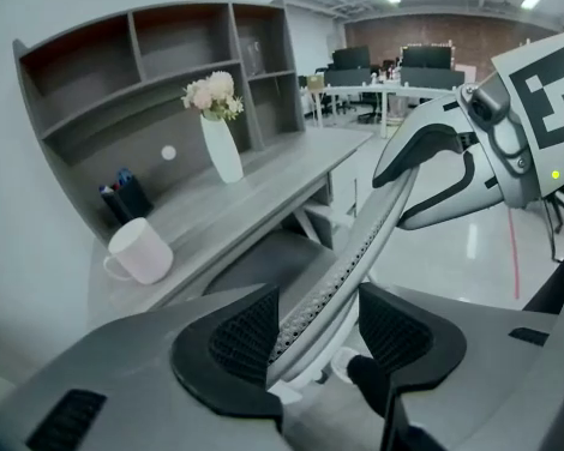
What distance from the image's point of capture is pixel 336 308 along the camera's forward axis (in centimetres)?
8.4

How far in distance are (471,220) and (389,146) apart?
56.47 inches

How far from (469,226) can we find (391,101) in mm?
2062

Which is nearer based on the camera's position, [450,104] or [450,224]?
[450,104]

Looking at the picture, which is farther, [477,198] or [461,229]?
[461,229]

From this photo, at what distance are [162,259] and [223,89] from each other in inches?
14.57

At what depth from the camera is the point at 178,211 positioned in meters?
0.47

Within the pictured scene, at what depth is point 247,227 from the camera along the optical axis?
1.206 feet

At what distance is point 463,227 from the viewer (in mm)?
873

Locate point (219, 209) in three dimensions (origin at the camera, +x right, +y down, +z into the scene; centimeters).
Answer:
(-15.3, -3.7, 43.7)

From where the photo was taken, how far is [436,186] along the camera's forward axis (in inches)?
50.18

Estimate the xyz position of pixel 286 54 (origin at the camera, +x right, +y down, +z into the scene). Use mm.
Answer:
(-14, -696, 555)

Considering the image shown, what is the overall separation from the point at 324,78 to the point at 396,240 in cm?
268.2

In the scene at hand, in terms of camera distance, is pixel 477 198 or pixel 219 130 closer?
pixel 477 198

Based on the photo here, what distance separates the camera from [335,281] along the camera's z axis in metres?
0.10

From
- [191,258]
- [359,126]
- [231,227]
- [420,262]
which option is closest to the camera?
[191,258]

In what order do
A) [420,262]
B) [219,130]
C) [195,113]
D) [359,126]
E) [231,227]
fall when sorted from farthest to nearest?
[359,126] → [420,262] → [195,113] → [219,130] → [231,227]

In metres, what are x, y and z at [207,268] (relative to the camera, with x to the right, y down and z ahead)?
(-0.151, 0.087, 0.364)

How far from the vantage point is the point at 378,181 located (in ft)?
0.52

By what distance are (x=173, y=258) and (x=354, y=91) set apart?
2841 mm

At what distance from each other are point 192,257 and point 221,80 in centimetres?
37.7

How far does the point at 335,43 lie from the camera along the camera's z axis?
325.9 cm

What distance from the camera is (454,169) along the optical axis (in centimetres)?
134.9
